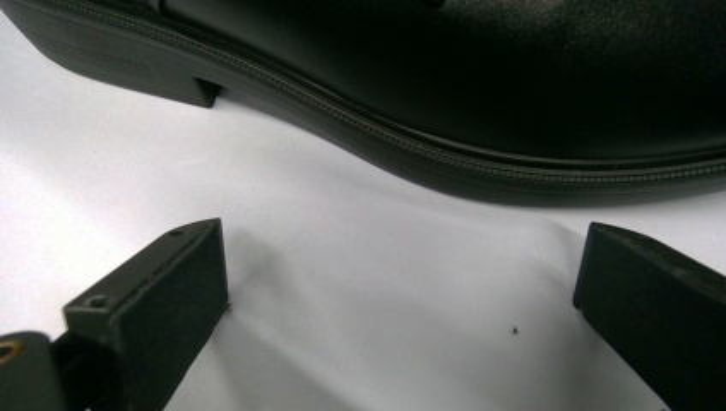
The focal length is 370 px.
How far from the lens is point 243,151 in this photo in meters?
0.124

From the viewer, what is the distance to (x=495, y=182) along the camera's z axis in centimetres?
9.9

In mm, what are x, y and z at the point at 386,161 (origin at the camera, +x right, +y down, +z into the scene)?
(7, -13, 109)

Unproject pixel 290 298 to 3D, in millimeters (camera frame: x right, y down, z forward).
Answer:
(-20, 26, 102)

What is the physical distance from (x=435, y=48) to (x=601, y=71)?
0.120ft

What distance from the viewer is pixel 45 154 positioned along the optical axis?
0.125m

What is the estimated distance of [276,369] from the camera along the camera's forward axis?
0.094m

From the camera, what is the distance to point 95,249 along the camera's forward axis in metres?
0.110

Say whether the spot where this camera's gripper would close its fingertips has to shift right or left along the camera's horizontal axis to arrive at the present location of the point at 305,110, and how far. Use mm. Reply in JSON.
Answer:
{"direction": "left", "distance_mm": 25}

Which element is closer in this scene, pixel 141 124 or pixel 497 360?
pixel 497 360

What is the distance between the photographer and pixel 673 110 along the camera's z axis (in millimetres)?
84

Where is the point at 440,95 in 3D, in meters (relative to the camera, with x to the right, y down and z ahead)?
(0.019, -0.027, 0.091)

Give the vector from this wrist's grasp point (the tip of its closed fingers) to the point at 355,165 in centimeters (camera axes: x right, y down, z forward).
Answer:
(-1.1, -1.9, 0.8)

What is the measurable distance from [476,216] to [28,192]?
142mm

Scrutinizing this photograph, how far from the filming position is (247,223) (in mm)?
112

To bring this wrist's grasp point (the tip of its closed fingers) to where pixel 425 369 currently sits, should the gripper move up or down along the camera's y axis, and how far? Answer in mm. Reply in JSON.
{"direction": "down", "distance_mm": 35}

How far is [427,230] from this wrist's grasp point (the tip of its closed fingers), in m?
0.011

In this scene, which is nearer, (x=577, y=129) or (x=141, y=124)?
(x=577, y=129)

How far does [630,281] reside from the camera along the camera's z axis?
69mm

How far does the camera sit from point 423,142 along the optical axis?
100mm

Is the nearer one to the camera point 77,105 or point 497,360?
point 497,360

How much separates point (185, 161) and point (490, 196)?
97 mm

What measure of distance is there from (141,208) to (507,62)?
112mm

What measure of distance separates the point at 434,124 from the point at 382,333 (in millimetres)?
56
